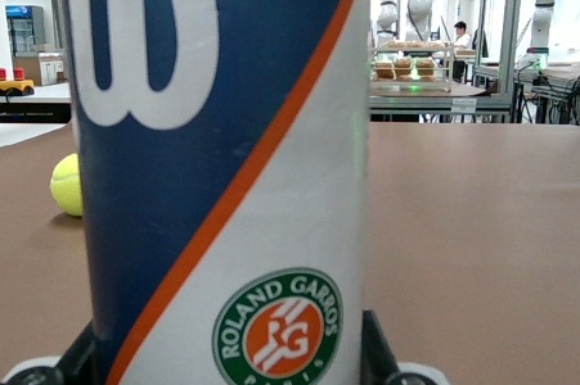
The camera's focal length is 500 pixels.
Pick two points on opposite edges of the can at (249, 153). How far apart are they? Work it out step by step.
Actual size ≈ 6.3 cm
Edges: (80, 153), (363, 153)
Size in the image = 363 − 80 = 283 px
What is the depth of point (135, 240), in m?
0.106
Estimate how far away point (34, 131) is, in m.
1.064
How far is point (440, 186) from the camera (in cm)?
62.5
